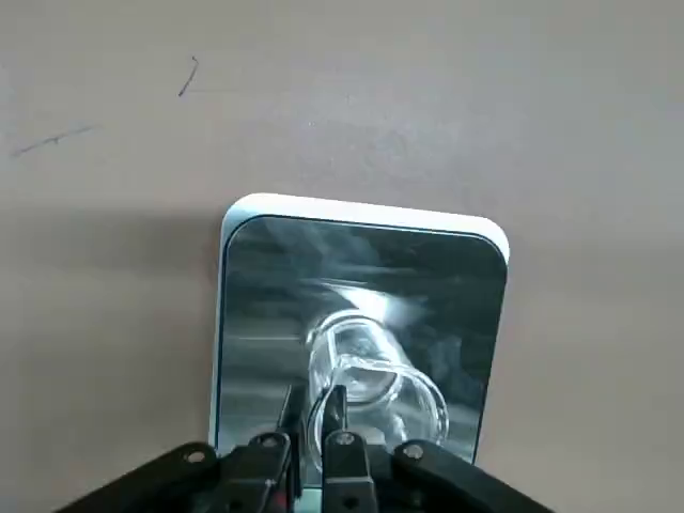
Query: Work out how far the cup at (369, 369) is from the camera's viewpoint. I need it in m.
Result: around 0.197 m
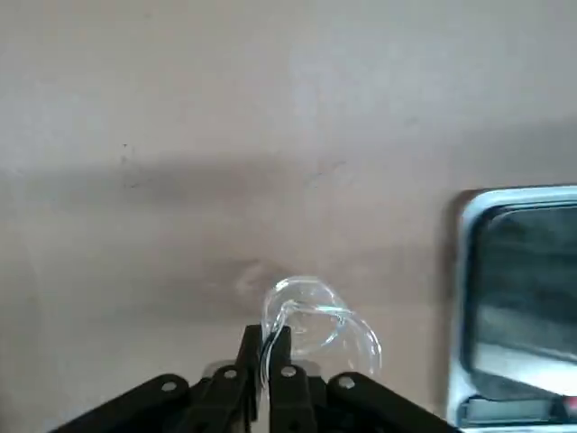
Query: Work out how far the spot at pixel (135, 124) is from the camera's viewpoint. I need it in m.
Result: around 0.230 m
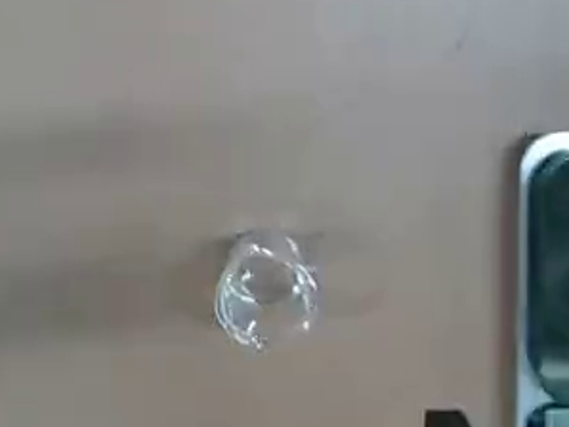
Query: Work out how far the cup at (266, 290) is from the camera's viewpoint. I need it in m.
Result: around 0.424 m
